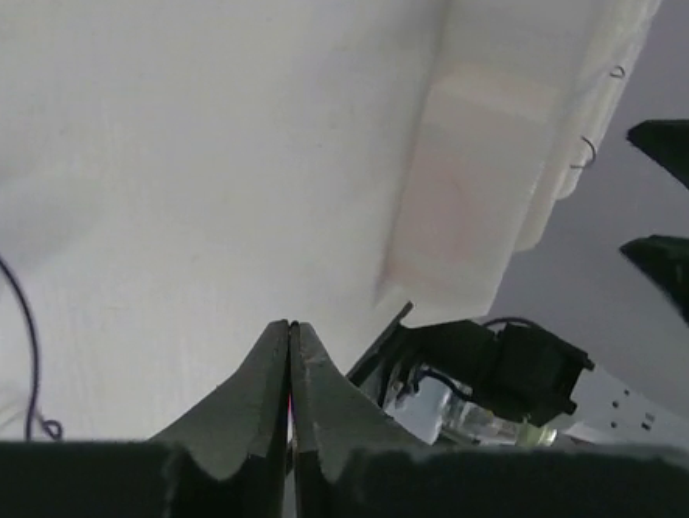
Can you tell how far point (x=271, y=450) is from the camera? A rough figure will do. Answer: 7 cm
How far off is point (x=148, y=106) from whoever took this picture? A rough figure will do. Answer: 17 cm
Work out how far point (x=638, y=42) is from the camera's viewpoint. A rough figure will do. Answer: 56 cm
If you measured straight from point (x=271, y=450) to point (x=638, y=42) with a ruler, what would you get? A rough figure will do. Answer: 59 cm
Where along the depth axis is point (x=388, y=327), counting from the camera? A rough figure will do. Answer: 54 cm
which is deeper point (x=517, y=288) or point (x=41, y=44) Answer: Point (x=517, y=288)
